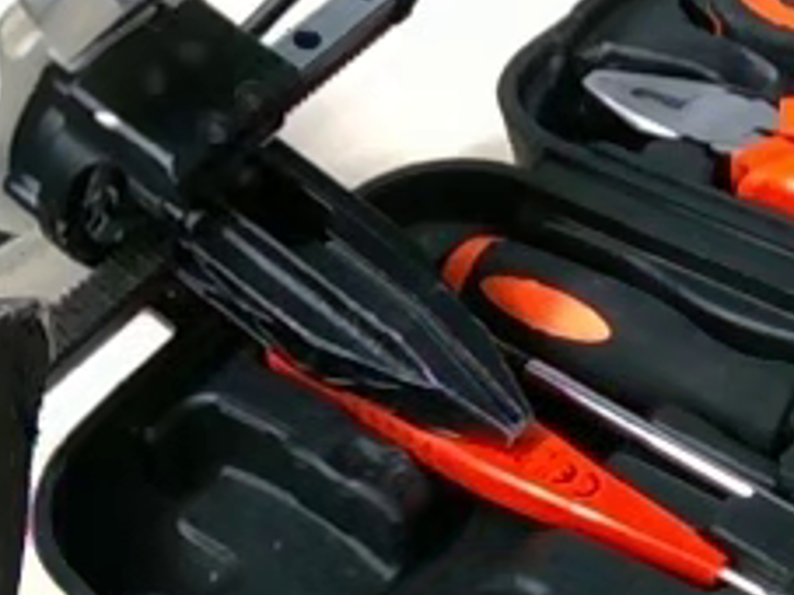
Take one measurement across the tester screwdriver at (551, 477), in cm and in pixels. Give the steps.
True size ≈ 1.6 cm
Opposite edges: (532, 521), (568, 441)
Size in pixels = √((568 - 532)² + (521 - 441)²) = 88 px
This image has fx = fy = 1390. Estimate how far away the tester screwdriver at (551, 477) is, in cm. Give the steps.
Depth = focal length × true size / size in pixels = 1390 × 1.6 / 88 = 25.3 cm
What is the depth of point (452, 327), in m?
0.260
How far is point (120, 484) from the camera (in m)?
0.276
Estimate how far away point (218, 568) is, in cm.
26.2
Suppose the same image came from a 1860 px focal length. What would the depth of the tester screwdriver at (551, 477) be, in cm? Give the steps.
Depth = focal length × true size / size in pixels = 1860 × 1.6 / 88 = 33.8 cm
